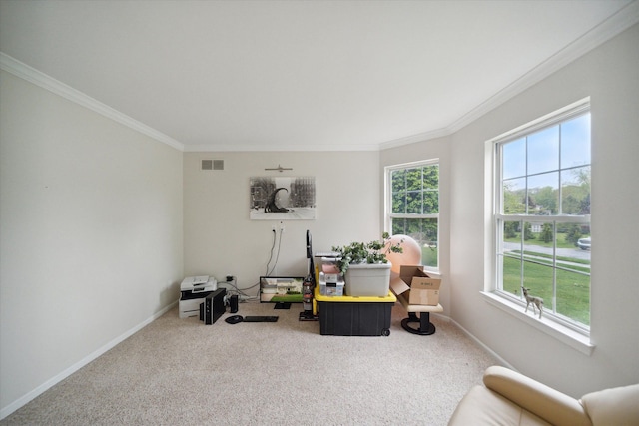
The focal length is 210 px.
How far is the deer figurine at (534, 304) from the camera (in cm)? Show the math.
Edges: (522, 286), (540, 318)
Real span ≈ 28.9 cm
Span in pixels = sqrt((540 - 522)^2 + (318 - 286)^2) = 37 px
Depth = focal length * real span / span in pixels = 210 * 28.9 / 37 = 164.0 cm
